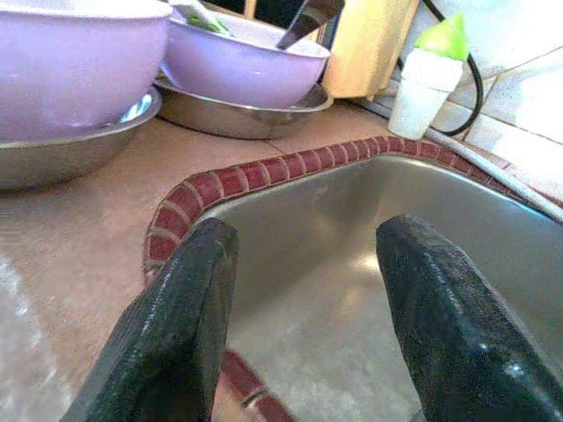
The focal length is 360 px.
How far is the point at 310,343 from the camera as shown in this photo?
314mm

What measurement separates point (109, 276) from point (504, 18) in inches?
17.52

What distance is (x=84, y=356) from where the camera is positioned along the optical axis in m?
0.097

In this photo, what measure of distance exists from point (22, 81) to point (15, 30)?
0.72 inches

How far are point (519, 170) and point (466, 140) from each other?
2.67 inches

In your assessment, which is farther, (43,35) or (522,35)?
(522,35)

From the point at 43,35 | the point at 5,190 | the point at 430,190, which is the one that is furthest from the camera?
the point at 430,190

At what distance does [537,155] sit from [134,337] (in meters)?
0.447

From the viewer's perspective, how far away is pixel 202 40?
22.3cm

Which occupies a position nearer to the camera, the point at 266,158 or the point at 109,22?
the point at 109,22

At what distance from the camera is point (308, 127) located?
1.035 ft

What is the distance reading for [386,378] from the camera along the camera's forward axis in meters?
0.309

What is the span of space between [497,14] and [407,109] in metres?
0.148

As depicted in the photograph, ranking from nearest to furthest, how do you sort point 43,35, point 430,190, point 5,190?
point 43,35 → point 5,190 → point 430,190

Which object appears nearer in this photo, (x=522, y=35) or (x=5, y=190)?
(x=5, y=190)

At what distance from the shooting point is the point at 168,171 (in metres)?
0.193

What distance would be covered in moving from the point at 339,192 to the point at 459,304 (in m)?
0.256

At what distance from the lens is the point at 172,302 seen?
2.52 inches

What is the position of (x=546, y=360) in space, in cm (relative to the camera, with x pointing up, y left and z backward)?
(-2.3, -4.0, -5.4)

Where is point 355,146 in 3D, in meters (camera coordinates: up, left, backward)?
(0.054, -0.066, -0.317)

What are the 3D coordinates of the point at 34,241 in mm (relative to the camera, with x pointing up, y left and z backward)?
(-13, 90, -127)

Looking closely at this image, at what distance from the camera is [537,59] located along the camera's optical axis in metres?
0.360

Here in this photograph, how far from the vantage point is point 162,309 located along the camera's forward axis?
0.063 meters
